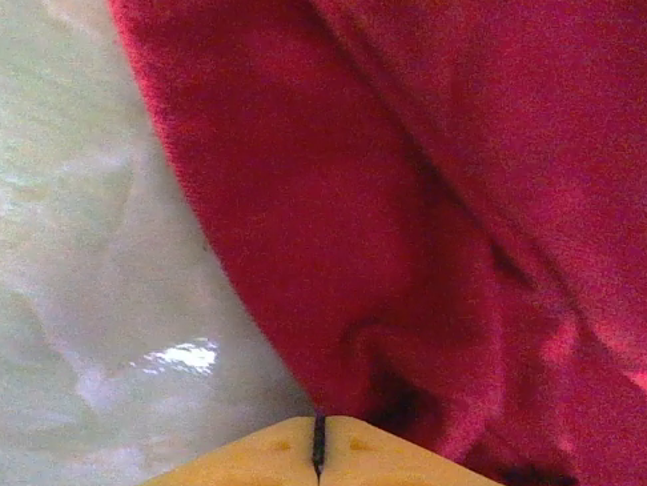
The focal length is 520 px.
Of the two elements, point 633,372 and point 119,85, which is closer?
point 119,85

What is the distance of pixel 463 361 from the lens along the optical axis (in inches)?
4.54

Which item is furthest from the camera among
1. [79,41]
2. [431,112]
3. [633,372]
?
[633,372]

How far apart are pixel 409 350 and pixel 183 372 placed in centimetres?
4.9

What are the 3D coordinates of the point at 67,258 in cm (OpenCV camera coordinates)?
(-4.5, 0.3, 9.1)

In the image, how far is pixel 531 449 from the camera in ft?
0.46

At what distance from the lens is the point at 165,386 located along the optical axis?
4.21 inches

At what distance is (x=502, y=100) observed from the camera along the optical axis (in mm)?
106

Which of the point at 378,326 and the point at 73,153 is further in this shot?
the point at 378,326

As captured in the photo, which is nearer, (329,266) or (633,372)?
(329,266)

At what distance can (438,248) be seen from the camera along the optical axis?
114 millimetres

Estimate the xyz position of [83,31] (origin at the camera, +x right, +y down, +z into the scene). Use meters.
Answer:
(-0.038, -0.033, 0.081)

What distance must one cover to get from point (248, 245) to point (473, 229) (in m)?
0.05

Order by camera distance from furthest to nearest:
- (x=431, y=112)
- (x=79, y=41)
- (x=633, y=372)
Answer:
(x=633, y=372)
(x=431, y=112)
(x=79, y=41)

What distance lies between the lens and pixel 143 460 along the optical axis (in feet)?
0.36

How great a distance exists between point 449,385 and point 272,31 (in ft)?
0.27

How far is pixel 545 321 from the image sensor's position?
131 mm

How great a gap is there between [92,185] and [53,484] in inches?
2.48

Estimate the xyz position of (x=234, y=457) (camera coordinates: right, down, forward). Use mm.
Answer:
(-13, 31, 74)

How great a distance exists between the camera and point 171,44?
86 millimetres

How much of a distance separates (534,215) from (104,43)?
0.302 ft

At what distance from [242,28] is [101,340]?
2.47 inches

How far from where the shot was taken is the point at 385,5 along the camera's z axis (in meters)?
0.09
